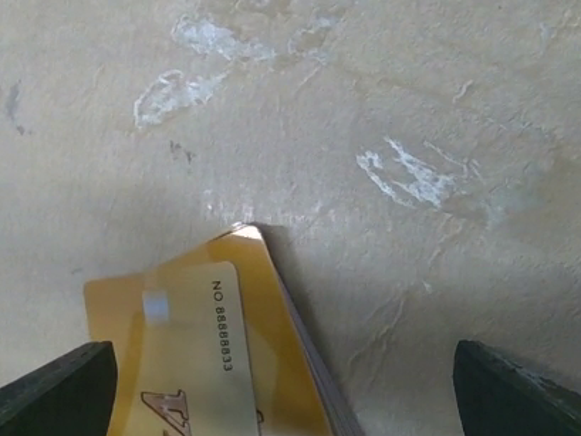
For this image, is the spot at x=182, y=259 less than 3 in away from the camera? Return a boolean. False
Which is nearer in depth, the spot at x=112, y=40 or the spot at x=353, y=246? The spot at x=353, y=246.
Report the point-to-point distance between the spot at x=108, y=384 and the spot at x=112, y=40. Approximately 4 in.
